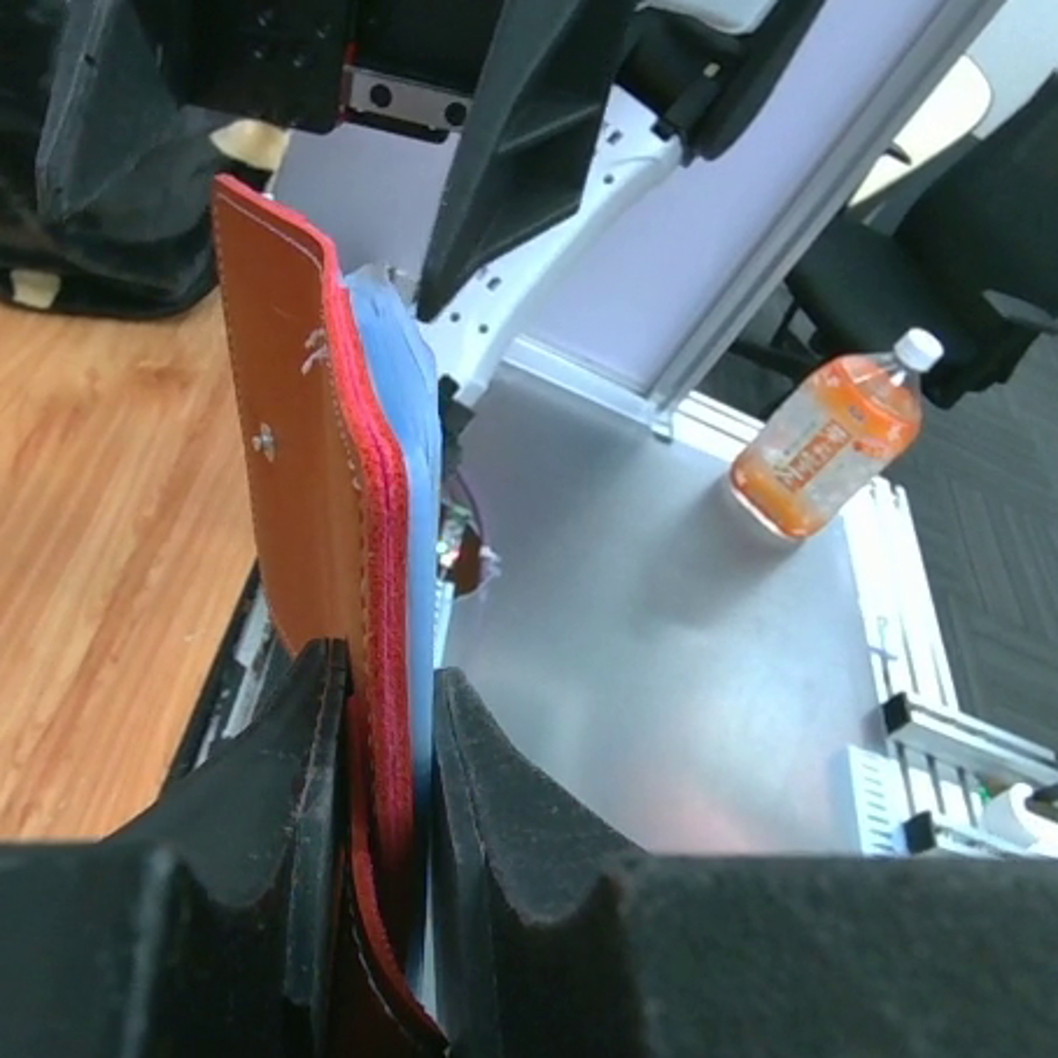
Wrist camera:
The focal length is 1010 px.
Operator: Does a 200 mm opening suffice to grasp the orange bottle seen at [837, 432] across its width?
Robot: Yes
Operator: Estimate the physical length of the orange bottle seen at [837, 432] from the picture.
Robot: Approx. 199 mm
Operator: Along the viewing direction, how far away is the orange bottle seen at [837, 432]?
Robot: Approx. 820 mm
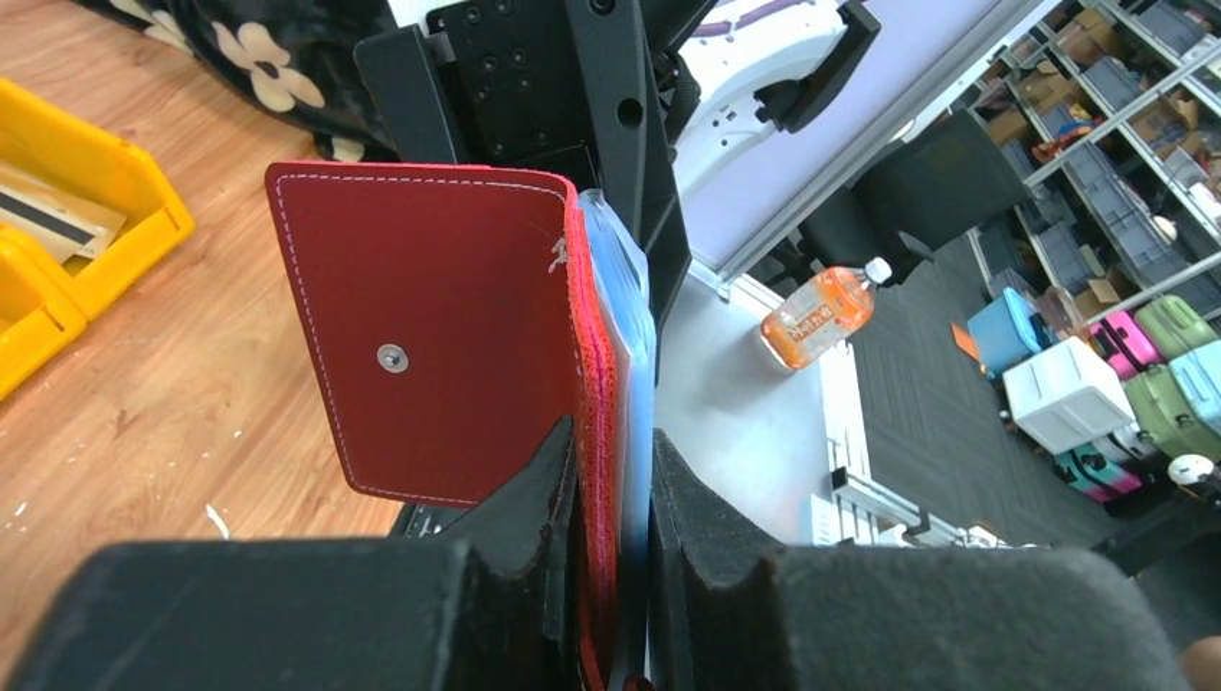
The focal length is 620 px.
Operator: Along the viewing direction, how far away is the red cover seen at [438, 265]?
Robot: Approx. 145 mm
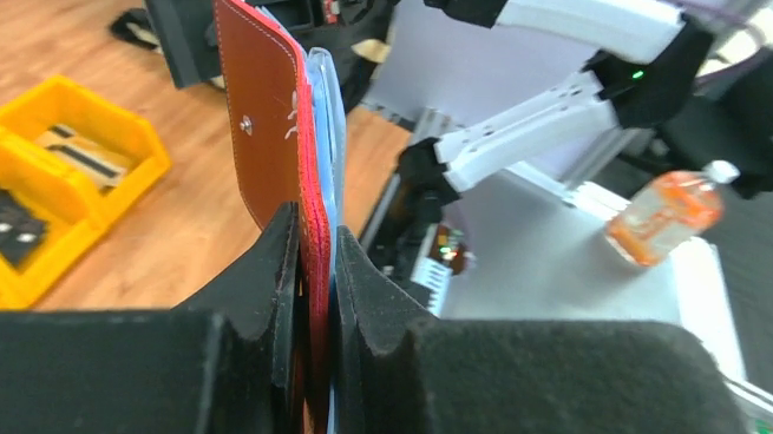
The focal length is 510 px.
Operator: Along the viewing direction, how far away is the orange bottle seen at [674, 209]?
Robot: Approx. 757 mm
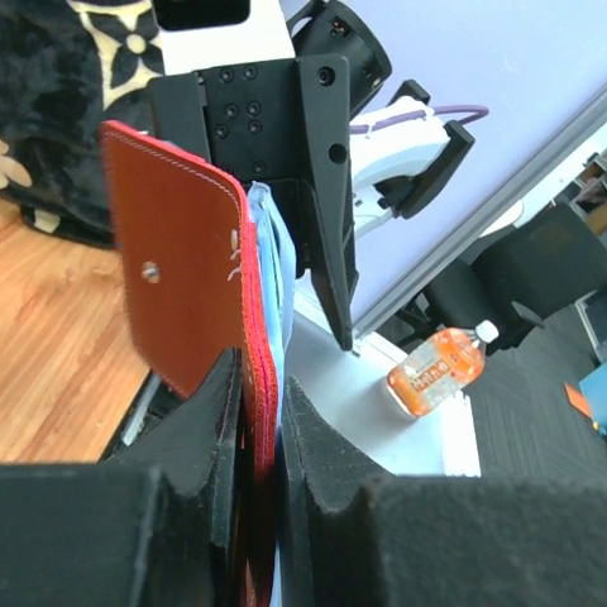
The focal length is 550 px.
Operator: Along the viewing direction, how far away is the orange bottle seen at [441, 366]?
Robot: Approx. 881 mm
